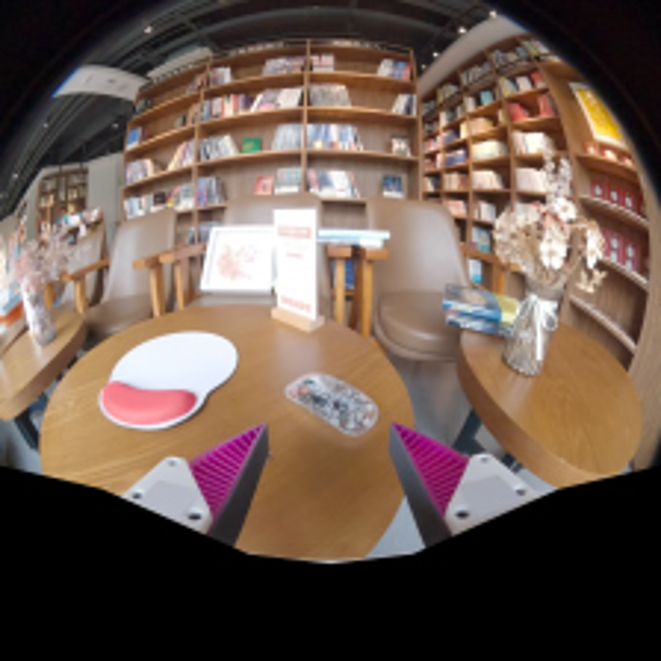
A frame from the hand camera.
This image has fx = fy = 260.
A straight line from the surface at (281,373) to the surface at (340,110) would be 2.013 m long.
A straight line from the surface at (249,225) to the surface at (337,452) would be 1.050 m long.
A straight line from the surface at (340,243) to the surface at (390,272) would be 0.350 m long.
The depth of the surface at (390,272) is 1.050 m.
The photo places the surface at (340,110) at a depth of 1.409 m.
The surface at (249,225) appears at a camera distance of 1.035 m.
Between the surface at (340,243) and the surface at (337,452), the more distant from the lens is the surface at (340,243).
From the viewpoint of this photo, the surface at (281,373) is 0.362 m away.
